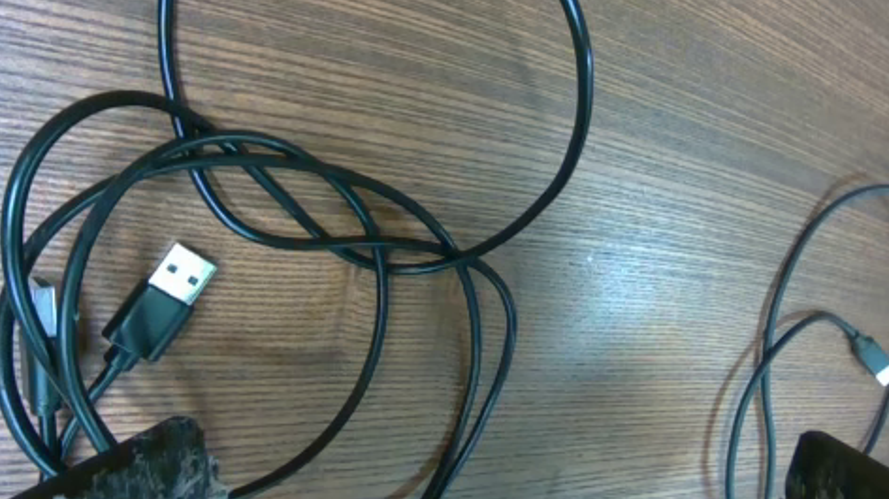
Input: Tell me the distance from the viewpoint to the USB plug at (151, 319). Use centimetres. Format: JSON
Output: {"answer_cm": 15.6}
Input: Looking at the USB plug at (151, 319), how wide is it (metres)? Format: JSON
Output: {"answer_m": 0.015}
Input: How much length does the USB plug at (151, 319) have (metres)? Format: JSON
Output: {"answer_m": 0.033}
